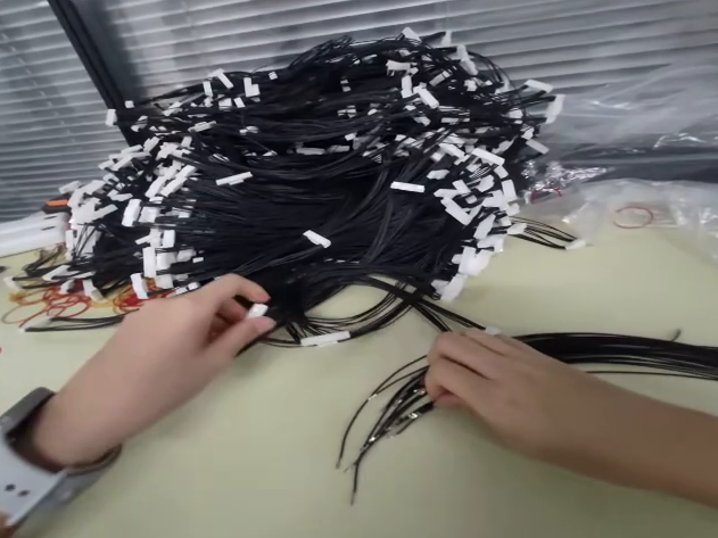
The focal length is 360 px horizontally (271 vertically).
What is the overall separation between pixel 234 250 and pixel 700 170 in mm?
533

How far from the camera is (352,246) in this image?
36.7cm

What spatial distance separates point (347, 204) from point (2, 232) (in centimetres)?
57.5

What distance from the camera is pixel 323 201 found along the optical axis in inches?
13.93

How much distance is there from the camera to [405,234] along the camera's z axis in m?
0.362

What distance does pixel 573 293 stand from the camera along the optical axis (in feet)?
1.090

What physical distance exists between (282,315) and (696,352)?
305 millimetres

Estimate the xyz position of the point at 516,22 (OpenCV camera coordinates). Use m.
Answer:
(0.222, -0.462, 0.481)

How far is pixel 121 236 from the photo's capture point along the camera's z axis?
400mm

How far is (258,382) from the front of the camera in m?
0.272

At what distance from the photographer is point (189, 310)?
0.189 meters

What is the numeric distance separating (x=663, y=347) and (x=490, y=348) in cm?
14.0

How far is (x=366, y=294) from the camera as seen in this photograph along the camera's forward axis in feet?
1.136

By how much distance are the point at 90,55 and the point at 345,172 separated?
0.506 m

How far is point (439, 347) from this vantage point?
0.240 metres

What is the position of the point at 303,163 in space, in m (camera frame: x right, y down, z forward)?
(-0.062, -0.152, 0.371)

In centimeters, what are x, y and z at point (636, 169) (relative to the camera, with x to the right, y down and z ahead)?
(32.0, -15.4, 43.0)
